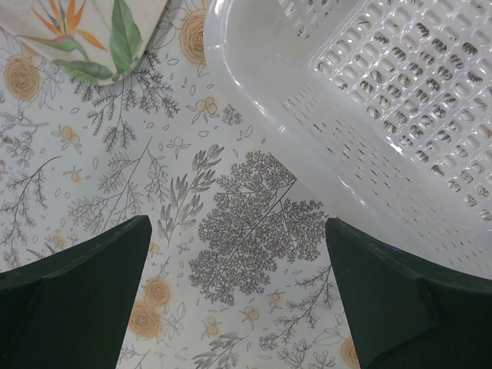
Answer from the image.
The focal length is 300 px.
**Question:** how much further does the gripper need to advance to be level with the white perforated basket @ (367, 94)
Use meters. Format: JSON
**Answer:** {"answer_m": 0.112}

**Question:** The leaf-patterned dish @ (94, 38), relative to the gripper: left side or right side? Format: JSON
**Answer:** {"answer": "left"}

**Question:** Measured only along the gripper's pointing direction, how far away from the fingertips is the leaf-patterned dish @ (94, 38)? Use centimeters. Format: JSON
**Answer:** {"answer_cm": 17.3}

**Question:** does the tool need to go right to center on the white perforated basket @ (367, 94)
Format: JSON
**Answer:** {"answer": true}

